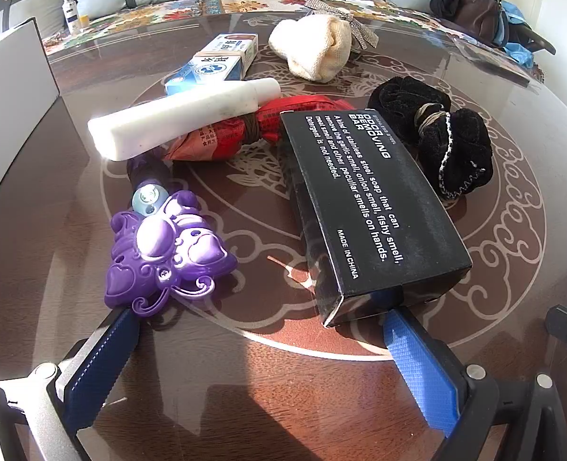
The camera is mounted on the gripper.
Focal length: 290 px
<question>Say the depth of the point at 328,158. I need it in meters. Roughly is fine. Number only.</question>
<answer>0.12</answer>
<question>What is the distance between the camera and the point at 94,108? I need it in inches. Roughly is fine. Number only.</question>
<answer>8</answer>
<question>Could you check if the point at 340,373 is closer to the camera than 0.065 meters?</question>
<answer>no</answer>
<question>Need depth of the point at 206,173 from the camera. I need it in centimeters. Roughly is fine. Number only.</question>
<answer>16</answer>
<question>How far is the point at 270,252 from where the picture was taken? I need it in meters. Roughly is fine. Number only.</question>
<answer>0.14</answer>
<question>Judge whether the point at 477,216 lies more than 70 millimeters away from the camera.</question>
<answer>yes</answer>
